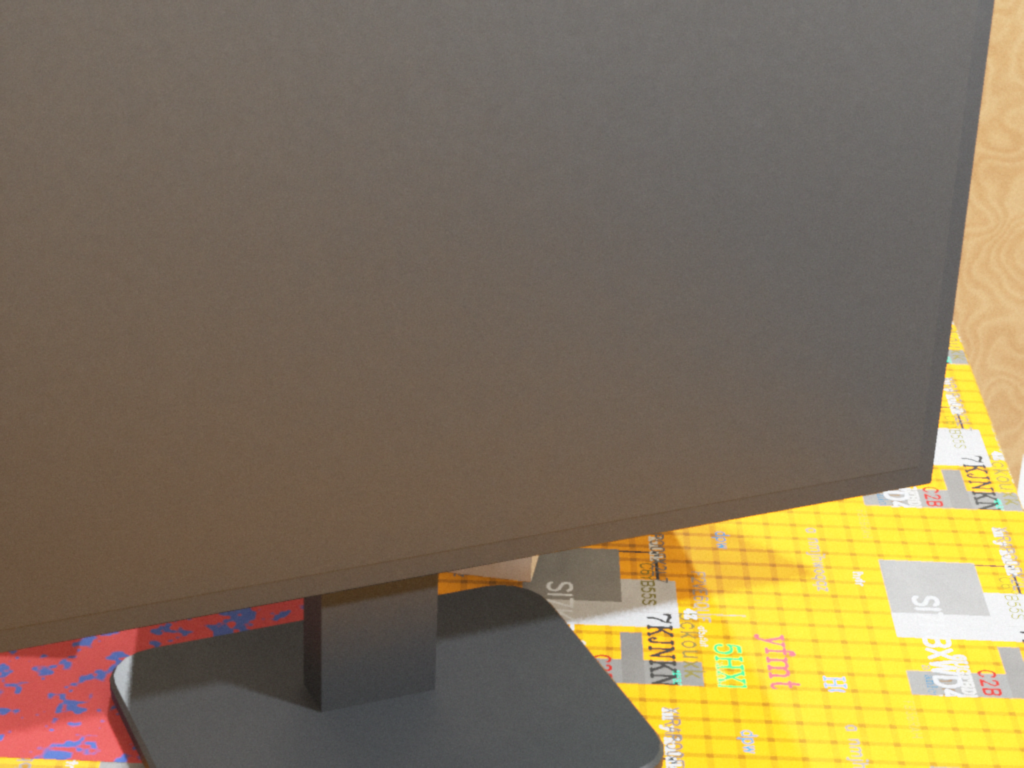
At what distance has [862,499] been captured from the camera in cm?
129.2

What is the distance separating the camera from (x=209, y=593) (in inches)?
39.68

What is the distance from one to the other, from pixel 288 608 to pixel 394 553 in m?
0.148

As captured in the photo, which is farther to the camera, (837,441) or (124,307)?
(837,441)

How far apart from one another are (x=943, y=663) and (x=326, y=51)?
445 mm

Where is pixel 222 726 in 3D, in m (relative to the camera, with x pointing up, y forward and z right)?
(-0.152, 1.057, -0.129)

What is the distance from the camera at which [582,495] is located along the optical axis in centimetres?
106.4

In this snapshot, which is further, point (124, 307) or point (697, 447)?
point (697, 447)

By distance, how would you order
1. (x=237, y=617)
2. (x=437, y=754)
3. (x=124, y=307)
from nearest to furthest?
(x=124, y=307), (x=437, y=754), (x=237, y=617)

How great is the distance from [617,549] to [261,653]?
0.702 ft

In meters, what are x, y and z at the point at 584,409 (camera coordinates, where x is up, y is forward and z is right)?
(-0.011, 1.044, 0.032)

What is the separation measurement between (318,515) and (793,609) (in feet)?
0.944

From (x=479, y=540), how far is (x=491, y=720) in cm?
8.4

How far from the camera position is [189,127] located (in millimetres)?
914

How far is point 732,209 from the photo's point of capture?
103.0 centimetres

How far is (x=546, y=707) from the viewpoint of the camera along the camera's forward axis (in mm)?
1080

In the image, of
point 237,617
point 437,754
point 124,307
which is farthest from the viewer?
point 237,617

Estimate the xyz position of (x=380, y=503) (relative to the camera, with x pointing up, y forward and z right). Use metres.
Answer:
(-0.051, 1.022, -0.057)

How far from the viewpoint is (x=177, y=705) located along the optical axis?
1.070 metres

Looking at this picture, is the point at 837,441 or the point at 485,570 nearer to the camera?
the point at 837,441

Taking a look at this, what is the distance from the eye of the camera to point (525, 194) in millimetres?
986

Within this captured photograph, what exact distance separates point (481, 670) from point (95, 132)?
34.0 cm

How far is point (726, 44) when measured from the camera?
0.994 meters
